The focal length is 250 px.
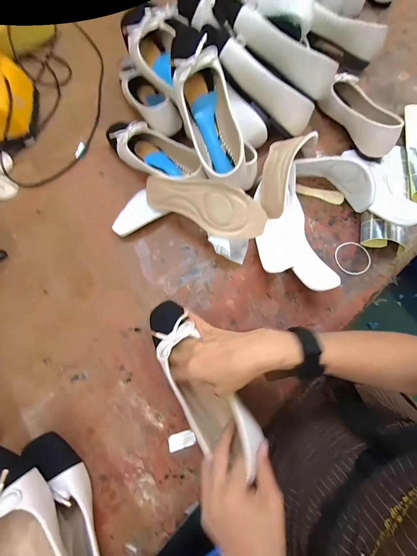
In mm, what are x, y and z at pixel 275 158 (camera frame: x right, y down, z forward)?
(119, -213, 438)

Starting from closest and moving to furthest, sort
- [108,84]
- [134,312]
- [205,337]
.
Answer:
1. [205,337]
2. [134,312]
3. [108,84]

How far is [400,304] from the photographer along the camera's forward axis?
112.8 centimetres

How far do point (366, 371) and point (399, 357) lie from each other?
3.7 cm

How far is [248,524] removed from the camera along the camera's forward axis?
24.6 cm

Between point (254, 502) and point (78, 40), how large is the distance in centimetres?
103.3

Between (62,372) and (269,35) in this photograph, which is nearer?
(62,372)

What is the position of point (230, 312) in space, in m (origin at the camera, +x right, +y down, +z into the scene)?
(0.038, 0.060, 0.428)

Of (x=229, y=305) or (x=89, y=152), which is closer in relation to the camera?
(x=229, y=305)

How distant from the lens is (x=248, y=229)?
16.22 inches

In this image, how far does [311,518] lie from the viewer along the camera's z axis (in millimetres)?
316

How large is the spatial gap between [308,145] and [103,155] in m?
0.440

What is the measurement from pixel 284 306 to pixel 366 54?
672 millimetres

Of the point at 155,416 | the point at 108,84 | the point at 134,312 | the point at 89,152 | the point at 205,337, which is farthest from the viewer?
the point at 108,84

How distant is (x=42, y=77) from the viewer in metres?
0.615

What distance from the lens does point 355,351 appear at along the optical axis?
0.288 m

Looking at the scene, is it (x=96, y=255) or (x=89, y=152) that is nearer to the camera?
(x=96, y=255)

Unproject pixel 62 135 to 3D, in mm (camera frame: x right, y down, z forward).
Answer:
(-337, -330, 571)

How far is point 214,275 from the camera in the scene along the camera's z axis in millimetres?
446

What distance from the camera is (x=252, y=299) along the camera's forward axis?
436mm

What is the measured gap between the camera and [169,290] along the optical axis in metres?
0.438

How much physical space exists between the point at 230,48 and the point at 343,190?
0.334 metres

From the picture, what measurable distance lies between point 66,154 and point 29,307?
0.354m
